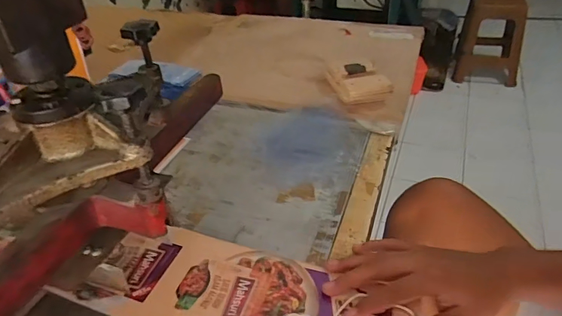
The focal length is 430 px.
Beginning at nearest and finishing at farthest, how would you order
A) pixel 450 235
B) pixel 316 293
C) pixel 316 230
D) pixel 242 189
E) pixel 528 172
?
pixel 316 293 → pixel 316 230 → pixel 242 189 → pixel 450 235 → pixel 528 172

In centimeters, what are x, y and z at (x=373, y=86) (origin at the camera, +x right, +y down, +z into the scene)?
(15.5, -12.0, 72.0)

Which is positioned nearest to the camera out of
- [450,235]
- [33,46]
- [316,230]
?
[33,46]

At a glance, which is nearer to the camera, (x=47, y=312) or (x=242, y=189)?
(x=47, y=312)

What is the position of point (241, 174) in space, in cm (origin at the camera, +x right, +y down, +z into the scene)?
(-5.5, 2.3, 59.8)

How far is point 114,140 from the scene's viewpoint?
33.0 centimetres

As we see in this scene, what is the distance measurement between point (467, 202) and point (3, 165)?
595 millimetres

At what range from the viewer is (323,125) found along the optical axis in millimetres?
684

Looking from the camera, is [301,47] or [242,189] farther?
[301,47]

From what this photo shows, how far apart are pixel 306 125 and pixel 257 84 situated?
0.178 meters

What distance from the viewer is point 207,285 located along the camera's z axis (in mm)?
435

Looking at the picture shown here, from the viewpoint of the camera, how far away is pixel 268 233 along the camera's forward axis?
19.68 inches

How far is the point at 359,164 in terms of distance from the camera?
0.601 meters

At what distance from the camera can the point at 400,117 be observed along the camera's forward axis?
2.295ft

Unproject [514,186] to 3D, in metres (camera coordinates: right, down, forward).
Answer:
(1.172, 0.142, 2.144)

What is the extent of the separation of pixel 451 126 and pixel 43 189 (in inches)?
89.78

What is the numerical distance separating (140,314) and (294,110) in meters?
0.419

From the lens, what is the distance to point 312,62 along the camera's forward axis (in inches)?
34.90

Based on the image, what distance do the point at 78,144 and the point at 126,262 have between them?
0.575 feet

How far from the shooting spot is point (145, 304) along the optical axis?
414mm

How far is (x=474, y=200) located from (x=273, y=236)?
34.2cm

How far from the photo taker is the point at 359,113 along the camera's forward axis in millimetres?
718

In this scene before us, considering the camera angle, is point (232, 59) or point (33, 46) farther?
point (232, 59)
